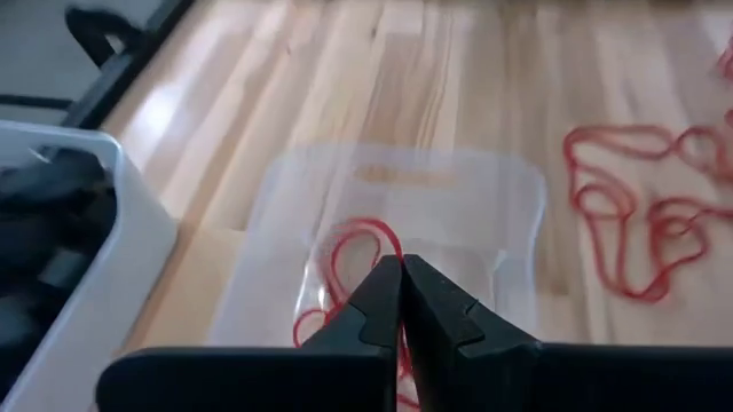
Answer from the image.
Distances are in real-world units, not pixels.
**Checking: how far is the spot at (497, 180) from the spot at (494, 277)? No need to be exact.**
77mm

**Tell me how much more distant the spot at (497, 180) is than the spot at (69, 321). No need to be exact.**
88mm

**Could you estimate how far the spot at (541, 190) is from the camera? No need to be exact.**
265mm

